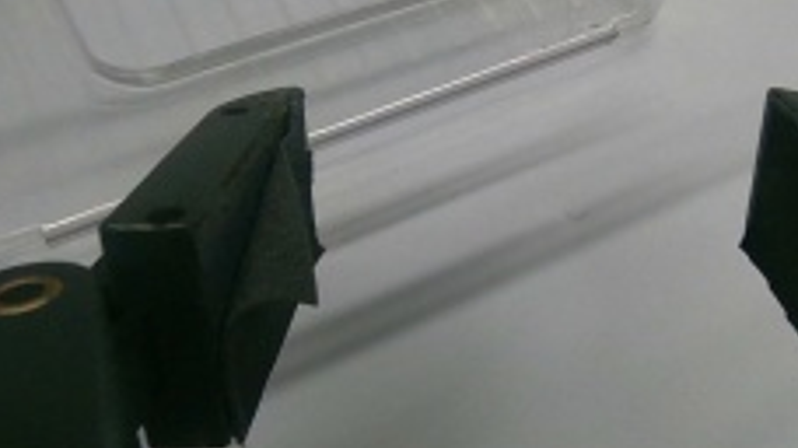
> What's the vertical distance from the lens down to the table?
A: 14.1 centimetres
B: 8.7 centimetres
A
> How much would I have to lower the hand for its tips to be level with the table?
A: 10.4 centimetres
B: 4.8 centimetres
B
